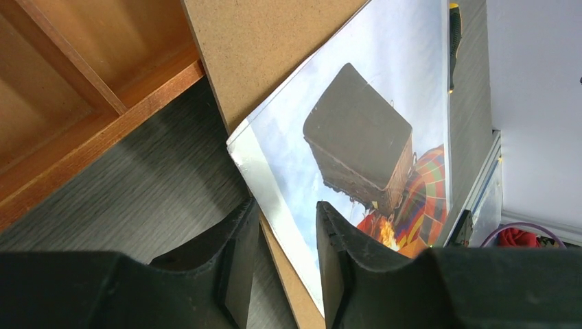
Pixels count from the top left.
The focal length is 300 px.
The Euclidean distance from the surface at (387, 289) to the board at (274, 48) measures 0.120m.
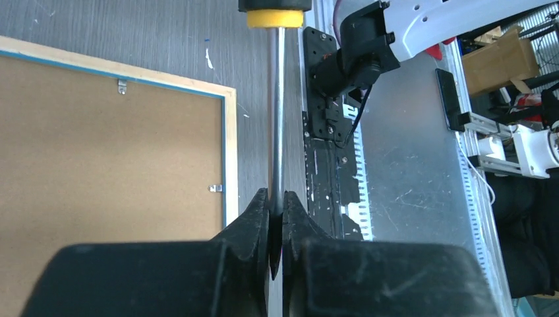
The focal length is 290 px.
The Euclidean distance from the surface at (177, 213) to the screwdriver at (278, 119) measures 0.243m.
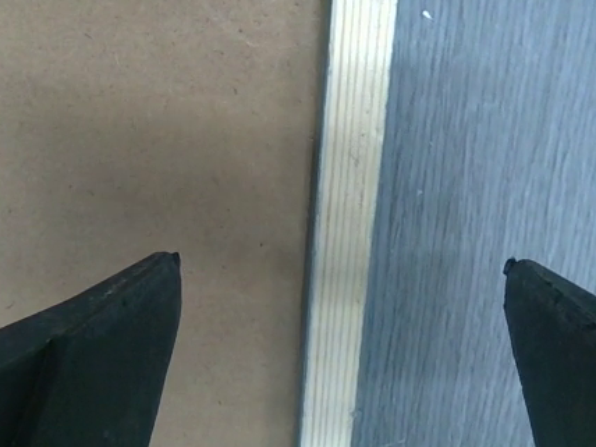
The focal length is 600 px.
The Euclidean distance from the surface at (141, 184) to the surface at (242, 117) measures 0.032m.
